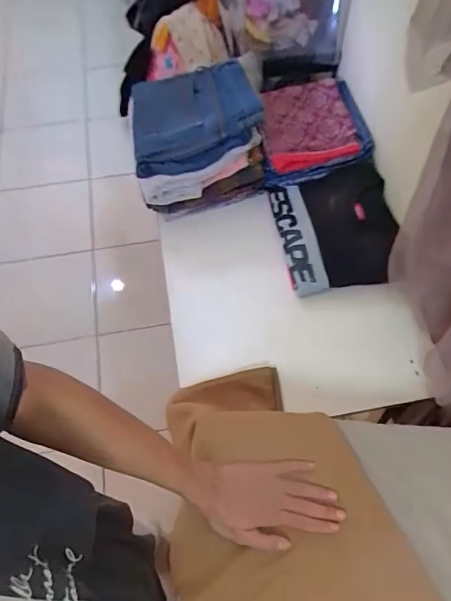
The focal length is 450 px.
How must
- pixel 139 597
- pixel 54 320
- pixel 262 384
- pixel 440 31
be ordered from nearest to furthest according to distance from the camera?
pixel 139 597 < pixel 440 31 < pixel 262 384 < pixel 54 320

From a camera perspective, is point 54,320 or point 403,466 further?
point 54,320

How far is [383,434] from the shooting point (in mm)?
650

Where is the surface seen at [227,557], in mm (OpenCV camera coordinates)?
(2, 335, 568)

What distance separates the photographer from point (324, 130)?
107.3 centimetres

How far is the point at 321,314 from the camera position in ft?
3.017

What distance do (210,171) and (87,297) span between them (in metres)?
1.036

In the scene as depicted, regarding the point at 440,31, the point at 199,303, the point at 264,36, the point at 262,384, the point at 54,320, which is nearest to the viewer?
the point at 440,31

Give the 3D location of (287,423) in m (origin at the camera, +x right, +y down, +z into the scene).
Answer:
(0.093, 0.185, 0.664)

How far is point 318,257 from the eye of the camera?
0.937 metres

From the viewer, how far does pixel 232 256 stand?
101.8cm

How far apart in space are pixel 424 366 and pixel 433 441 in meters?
0.211

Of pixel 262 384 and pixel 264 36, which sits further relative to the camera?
pixel 264 36

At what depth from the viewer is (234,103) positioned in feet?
3.238

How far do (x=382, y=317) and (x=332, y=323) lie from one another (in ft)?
0.330

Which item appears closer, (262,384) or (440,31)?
(440,31)

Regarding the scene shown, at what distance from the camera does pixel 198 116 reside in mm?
976

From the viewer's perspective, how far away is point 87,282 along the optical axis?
1.897m

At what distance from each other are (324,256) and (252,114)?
0.326 meters

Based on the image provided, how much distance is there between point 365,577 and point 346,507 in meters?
0.093

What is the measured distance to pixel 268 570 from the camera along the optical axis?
1.834ft

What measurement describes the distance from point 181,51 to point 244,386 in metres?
1.672

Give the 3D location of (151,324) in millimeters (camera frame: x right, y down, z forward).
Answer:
(-285, 99, 1815)
